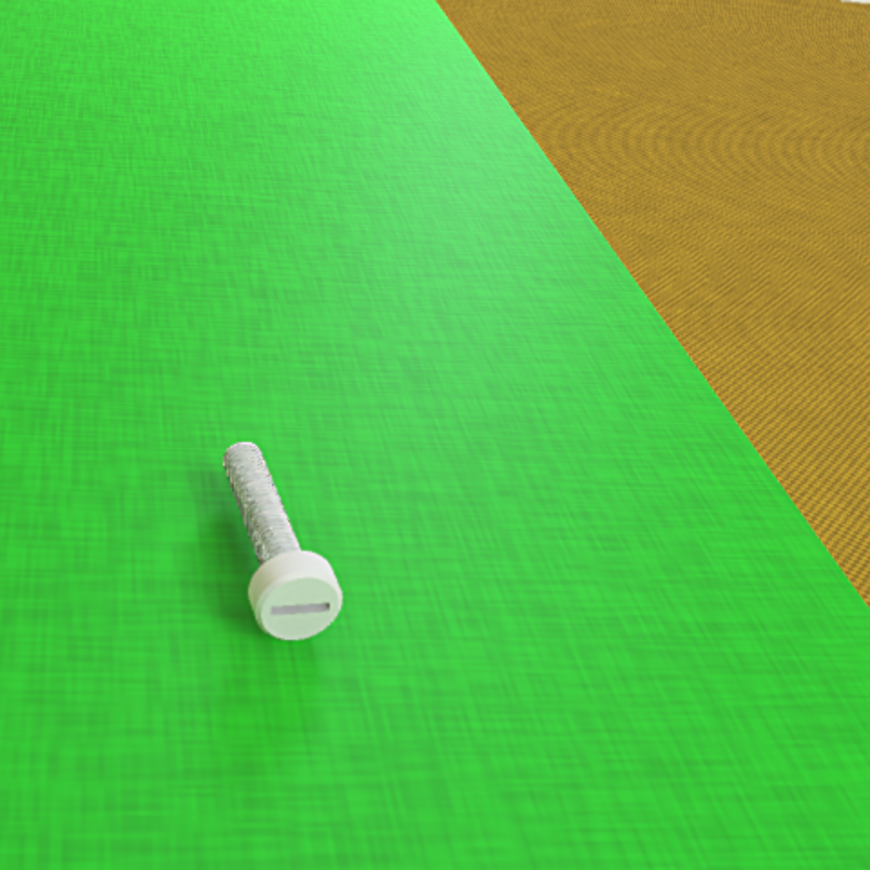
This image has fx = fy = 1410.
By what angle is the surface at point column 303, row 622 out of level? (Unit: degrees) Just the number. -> 88
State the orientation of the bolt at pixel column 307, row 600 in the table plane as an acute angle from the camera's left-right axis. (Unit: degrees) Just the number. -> 71
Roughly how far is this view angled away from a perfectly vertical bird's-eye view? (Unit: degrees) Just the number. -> 59
